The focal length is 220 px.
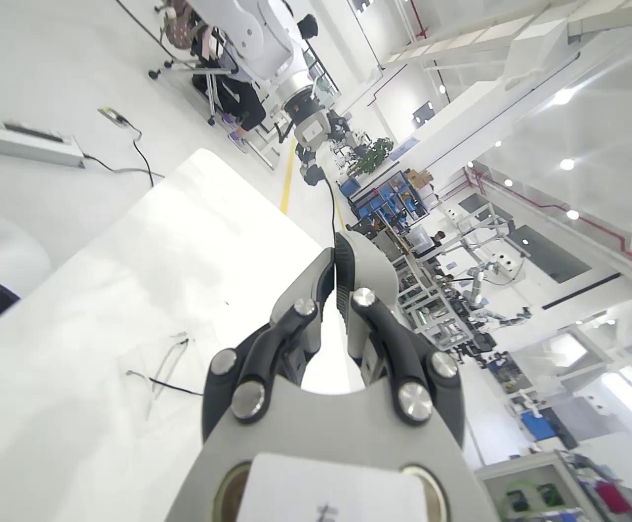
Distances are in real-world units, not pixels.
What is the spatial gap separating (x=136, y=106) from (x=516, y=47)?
5530mm

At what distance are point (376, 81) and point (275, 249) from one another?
25.233ft

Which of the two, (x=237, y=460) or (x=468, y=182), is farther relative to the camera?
(x=468, y=182)

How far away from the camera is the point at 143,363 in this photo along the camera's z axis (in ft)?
0.898

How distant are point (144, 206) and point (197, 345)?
0.868 ft

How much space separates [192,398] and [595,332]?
7.568m

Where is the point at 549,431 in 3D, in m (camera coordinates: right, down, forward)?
(4.315, 3.761, 4.402)

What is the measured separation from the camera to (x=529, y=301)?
5.471 metres

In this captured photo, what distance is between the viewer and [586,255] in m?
5.211

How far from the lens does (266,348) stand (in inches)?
2.65

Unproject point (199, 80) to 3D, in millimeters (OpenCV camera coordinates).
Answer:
(-1447, -1752, 2358)

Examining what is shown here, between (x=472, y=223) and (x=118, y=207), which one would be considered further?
(x=472, y=223)

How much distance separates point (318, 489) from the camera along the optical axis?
0.043 meters

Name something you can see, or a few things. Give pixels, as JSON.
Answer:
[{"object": "thin black zip tie", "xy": [334, 221]}]

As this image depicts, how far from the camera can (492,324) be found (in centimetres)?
451.5

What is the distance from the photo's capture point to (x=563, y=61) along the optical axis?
3.858 metres

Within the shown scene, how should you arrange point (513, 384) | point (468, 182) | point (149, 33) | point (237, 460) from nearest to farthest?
point (237, 460), point (149, 33), point (513, 384), point (468, 182)

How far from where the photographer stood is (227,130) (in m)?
2.496
